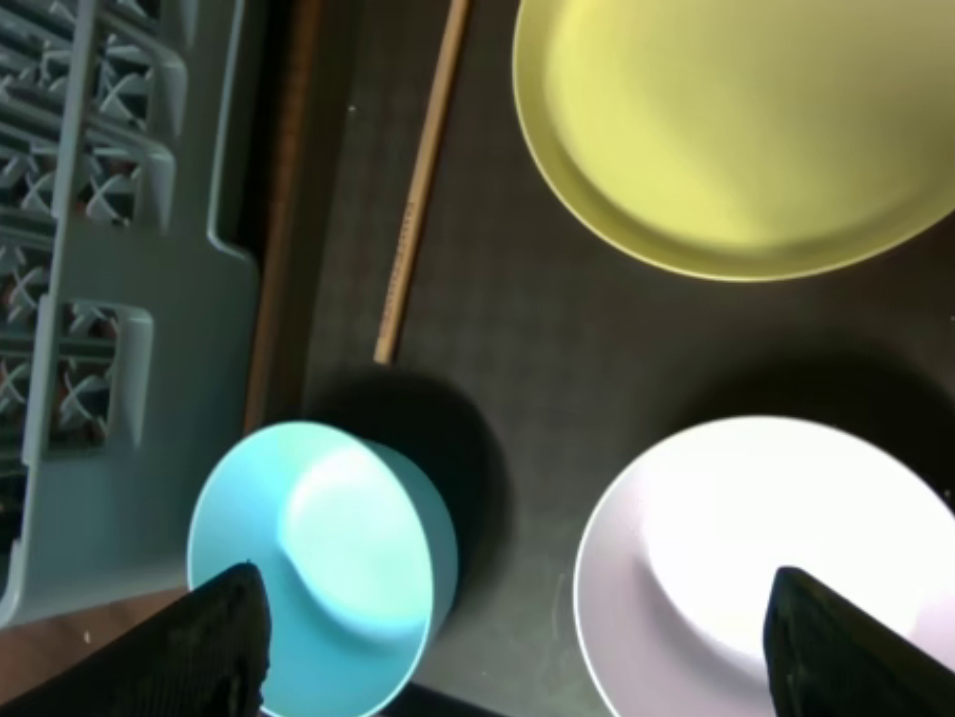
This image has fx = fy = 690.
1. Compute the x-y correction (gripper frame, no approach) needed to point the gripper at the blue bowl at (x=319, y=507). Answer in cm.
left: 9cm and down: 11cm
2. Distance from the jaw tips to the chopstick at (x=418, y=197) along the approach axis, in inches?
9in
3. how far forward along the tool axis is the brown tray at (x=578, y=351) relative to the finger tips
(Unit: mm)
186mm
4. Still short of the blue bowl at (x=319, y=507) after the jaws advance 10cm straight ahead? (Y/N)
Y
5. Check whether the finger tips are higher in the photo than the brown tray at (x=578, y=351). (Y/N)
N
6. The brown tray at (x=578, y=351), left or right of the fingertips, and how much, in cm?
right: 3cm
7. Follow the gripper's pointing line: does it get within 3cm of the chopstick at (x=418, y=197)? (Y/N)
N
